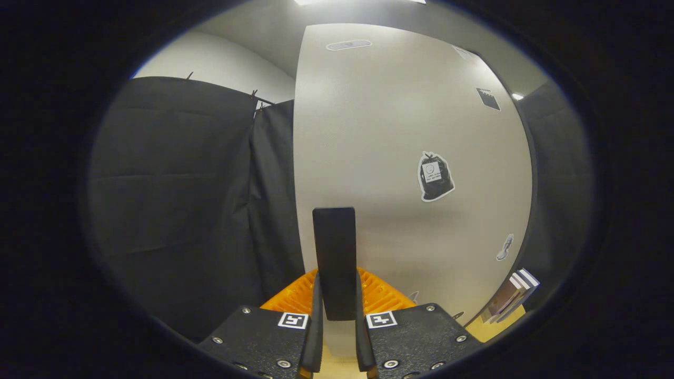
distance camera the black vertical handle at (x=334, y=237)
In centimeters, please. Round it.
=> Approximately 13 cm
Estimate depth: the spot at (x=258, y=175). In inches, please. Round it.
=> Approximately 40 in
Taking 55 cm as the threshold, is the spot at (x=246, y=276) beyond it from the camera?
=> Yes
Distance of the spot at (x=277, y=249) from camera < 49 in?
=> Yes
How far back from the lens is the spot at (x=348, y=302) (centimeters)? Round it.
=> Approximately 13 cm
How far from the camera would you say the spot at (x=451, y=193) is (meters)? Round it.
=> Approximately 0.15 m
